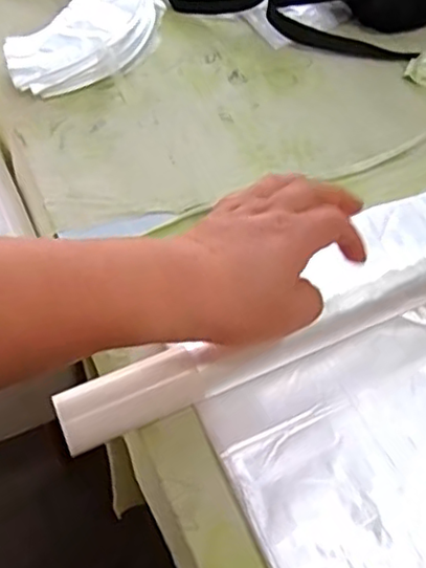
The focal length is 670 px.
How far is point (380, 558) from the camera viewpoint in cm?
41.2

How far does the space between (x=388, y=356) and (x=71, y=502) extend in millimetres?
679

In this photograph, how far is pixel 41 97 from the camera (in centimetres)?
67.0

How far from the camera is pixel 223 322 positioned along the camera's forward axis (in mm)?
379

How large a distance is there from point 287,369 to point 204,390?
0.208 feet

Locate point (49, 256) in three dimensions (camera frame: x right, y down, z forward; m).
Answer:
(-0.082, -0.014, 0.341)

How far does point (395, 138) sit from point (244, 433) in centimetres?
35.1

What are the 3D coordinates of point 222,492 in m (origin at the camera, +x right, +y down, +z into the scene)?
(0.006, 0.130, 0.431)

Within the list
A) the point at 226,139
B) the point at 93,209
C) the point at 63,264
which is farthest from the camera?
the point at 226,139

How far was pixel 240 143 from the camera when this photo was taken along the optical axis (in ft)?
2.105

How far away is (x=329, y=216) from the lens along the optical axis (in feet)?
1.341

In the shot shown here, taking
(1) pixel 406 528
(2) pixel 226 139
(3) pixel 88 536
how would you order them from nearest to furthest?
(1) pixel 406 528 → (2) pixel 226 139 → (3) pixel 88 536

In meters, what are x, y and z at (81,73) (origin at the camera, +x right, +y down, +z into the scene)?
(-0.134, -0.214, 0.676)

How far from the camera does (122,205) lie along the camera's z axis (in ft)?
1.929

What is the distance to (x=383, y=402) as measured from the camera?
0.471 metres

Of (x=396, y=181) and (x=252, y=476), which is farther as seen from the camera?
(x=396, y=181)

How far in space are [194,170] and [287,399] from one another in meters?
0.245

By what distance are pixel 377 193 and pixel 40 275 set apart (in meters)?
0.370

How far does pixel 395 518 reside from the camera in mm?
426

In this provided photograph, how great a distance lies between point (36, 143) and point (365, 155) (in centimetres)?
31.5

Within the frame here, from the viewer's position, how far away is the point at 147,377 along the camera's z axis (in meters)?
0.446

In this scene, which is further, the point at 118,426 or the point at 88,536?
the point at 88,536

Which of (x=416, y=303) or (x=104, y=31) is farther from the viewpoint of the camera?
(x=104, y=31)
